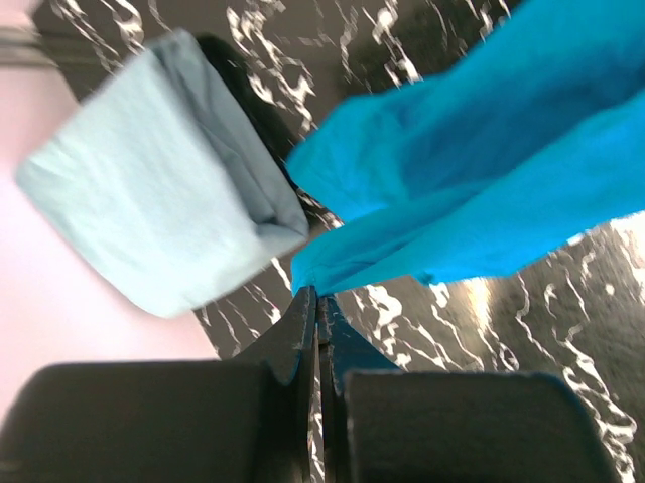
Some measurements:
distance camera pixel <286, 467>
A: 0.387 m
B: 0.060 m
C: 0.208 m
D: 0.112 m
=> B
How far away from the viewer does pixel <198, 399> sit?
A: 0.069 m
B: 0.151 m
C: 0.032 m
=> C
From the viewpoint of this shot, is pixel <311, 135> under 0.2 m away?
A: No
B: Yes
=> A
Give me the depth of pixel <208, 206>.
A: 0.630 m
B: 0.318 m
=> B
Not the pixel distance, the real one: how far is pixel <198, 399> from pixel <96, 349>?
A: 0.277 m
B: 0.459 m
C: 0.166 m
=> B
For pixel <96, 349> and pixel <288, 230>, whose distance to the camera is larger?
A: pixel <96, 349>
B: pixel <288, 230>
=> A
